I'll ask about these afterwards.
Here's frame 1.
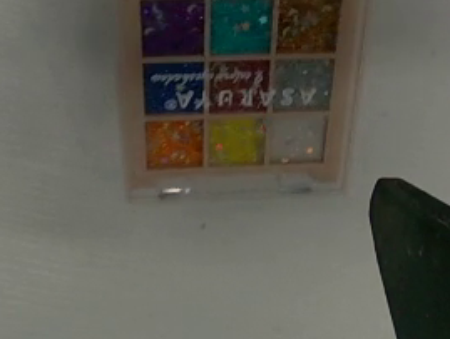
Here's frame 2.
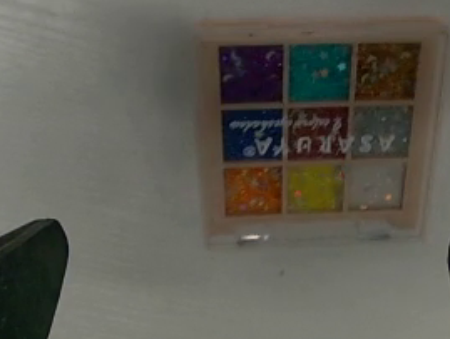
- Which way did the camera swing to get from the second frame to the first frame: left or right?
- Right
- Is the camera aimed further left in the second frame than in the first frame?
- Yes
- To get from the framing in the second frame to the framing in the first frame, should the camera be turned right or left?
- Right
